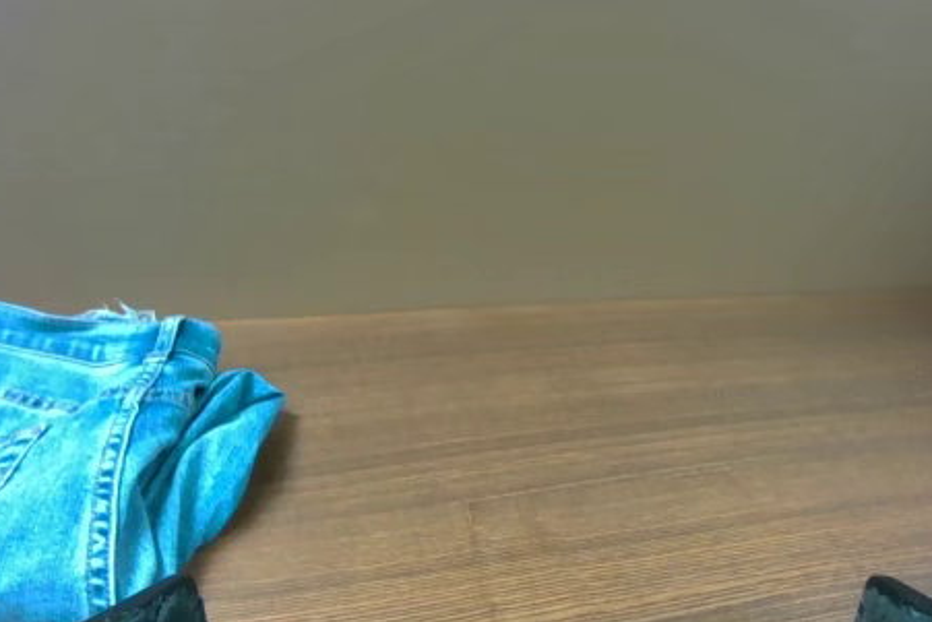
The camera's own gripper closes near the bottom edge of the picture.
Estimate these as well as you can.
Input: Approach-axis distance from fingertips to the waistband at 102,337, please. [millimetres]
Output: ~314 millimetres.
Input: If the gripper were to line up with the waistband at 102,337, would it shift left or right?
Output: Left.
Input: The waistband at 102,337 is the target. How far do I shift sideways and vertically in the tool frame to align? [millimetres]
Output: Left: 273 millimetres and down: 91 millimetres.
